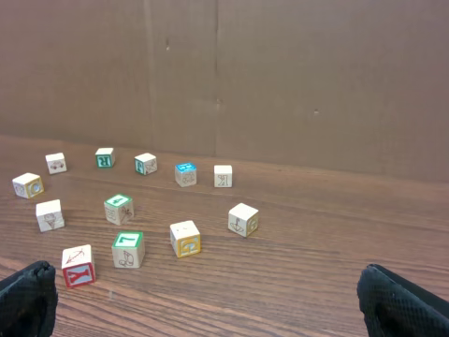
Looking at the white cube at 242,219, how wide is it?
I'd put it at 3.9 centimetres.
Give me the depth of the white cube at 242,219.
The camera is 39.9 centimetres from the white cube at 242,219.
